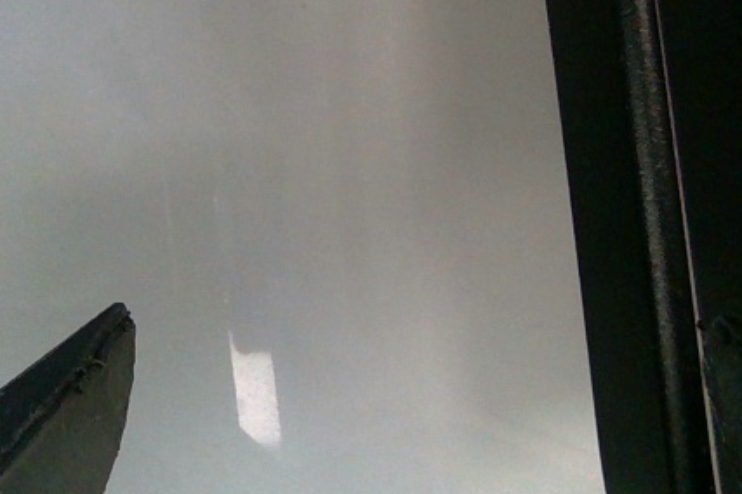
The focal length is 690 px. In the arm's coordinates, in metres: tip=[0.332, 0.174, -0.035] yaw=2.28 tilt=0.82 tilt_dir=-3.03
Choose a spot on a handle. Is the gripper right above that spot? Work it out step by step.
Handle: at (624, 192)
Going straight down, the gripper lands at: (158, 295)
Error right in the image ≈ 0.011 m
Error up in the image ≈ 0.019 m
Image right, in the arm's axes = (cos(yaw), sin(yaw)) = (cos(2.28), sin(2.28)) = (-0.651, 0.759)
Image up, in the arm's axes = (-sin(yaw), cos(yaw)) = (-0.759, -0.651)
Move = error right * image right + error up * image up = 0.011 * (-0.651, 0.759) + 0.019 * (-0.759, -0.651) = (-0.022, -0.004) m
Goal = tip + move = (0.332, 0.174) + (-0.022, -0.004) = (0.310, 0.170) m
Length of the move = sqrt((-0.022)^2 + (-0.004)^2) = 0.022 m
Lined up (within 0.02 m)? 0.022 >= 0.02, so no
